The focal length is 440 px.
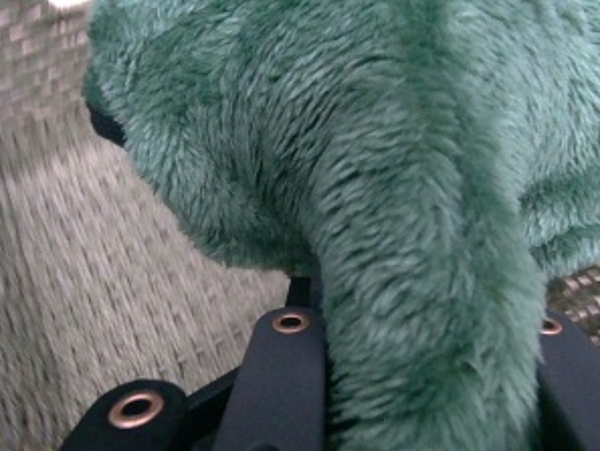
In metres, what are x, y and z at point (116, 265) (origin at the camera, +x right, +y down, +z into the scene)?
(-0.108, 0.024, 0.274)

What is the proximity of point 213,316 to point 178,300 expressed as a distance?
23 mm

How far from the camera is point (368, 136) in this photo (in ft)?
0.220

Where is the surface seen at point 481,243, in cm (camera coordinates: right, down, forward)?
(2.7, 0.3, 6.3)

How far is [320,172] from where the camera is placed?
7.1 cm

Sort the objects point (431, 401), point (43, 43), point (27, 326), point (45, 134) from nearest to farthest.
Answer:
point (431, 401) < point (27, 326) < point (43, 43) < point (45, 134)

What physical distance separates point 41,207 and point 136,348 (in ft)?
0.375

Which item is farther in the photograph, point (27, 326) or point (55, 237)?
point (55, 237)

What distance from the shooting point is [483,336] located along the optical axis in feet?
0.196

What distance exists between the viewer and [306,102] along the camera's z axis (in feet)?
0.236

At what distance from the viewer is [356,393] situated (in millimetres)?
63

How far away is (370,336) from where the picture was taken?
64 mm

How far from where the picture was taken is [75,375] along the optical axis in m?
0.251

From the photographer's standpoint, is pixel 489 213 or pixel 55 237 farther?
pixel 55 237

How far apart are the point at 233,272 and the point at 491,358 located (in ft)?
0.709

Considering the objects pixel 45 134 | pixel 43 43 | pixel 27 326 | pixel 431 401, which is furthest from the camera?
pixel 45 134

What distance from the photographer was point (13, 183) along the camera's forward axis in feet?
0.993

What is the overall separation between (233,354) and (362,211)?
0.655 feet

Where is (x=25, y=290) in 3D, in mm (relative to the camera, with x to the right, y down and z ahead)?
(-155, 37, 269)

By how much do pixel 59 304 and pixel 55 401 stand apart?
5.5 cm

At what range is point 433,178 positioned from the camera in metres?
0.064

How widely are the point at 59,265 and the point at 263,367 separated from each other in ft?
0.823

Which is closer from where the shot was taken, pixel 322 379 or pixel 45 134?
pixel 322 379
